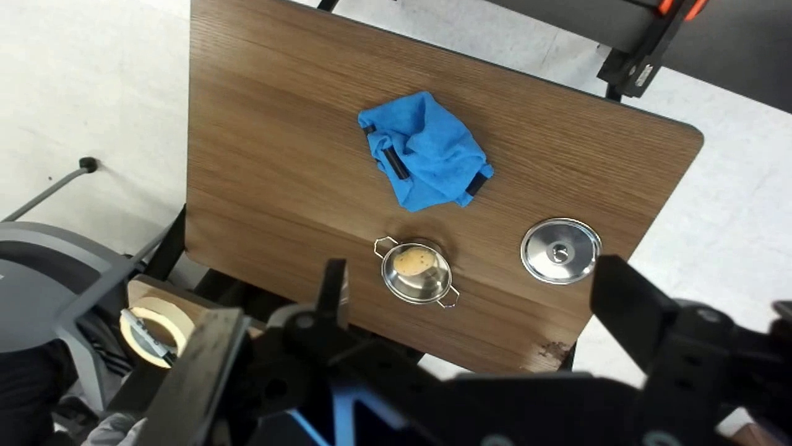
Prompt: Is it false that the silver lid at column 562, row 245 sits left of the photo's centre?
Response: yes

Prompt: Splitting the image down the middle and listing items per half, on which half's list, right or left, does the silver lid not appear?
Response: left

